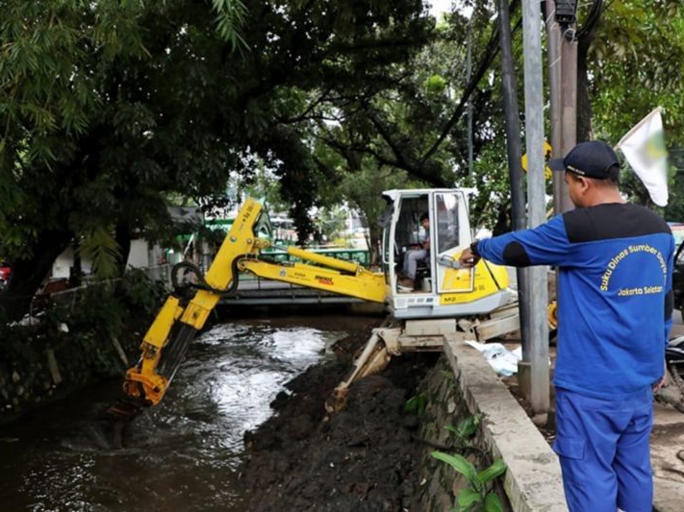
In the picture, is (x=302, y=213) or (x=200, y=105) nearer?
(x=200, y=105)

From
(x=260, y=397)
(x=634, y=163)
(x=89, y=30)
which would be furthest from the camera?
(x=260, y=397)

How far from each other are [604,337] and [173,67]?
7560 mm

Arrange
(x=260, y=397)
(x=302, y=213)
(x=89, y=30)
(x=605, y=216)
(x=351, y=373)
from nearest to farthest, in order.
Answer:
(x=605, y=216), (x=89, y=30), (x=351, y=373), (x=260, y=397), (x=302, y=213)

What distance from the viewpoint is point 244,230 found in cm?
845

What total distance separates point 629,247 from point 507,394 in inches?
84.1

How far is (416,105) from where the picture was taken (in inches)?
558

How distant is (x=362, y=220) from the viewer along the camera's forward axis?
23867 millimetres

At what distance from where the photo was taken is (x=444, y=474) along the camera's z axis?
447 centimetres

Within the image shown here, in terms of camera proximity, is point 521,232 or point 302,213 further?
point 302,213

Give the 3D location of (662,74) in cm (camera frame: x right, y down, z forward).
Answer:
(364, -207, 675)

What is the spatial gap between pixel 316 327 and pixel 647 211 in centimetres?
1679

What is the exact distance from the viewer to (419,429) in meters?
6.20

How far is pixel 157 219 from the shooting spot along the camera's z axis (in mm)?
9309

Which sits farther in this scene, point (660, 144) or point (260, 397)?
point (260, 397)

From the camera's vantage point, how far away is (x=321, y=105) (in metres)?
16.2

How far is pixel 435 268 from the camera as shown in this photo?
7939 mm

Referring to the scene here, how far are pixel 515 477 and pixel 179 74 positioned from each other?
716cm

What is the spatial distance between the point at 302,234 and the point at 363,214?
736cm

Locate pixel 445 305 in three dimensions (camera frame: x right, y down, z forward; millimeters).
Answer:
(1395, 672, 7999)

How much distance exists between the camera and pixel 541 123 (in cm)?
439

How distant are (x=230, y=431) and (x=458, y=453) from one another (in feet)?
19.0

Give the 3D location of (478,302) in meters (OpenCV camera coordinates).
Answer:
(1.86, 0.63, 8.09)
